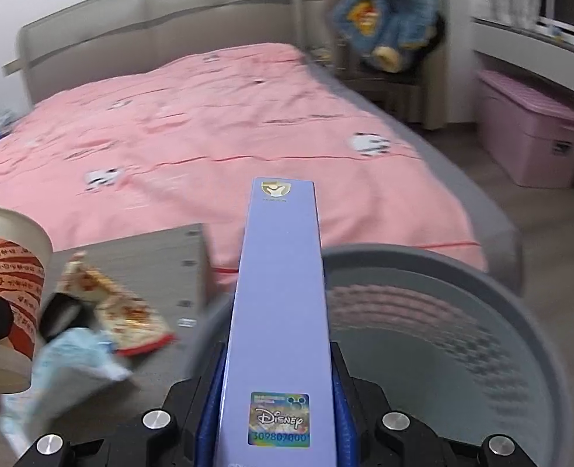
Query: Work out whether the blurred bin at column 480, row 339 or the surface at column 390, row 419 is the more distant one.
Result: blurred bin at column 480, row 339
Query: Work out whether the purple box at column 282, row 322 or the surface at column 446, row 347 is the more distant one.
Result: surface at column 446, row 347
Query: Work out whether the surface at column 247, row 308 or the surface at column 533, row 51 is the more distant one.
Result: surface at column 533, row 51
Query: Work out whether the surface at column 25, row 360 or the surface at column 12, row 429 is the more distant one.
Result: surface at column 12, row 429
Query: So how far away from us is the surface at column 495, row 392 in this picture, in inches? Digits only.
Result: 9.5
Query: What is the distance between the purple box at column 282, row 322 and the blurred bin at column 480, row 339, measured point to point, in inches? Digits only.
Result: 8.9
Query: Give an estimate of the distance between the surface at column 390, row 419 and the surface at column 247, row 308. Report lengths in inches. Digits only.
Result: 2.3
